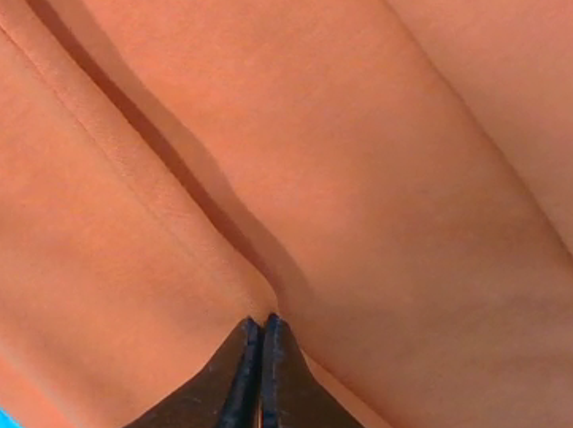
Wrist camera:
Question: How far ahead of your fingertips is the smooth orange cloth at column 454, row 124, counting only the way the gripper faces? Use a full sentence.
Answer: The forward distance from the fingertips along the gripper's axis to the smooth orange cloth at column 454, row 124 is 24 millimetres.

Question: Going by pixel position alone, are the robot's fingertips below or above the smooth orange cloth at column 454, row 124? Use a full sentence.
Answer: The robot's fingertips appear below the smooth orange cloth at column 454, row 124 in the picture.

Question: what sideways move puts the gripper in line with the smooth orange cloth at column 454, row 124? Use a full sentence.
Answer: The lateral move that lines the hand up with the smooth orange cloth at column 454, row 124 is 41 millimetres to the right.

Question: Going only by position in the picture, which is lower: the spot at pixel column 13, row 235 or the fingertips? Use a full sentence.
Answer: The fingertips are lower in the picture.

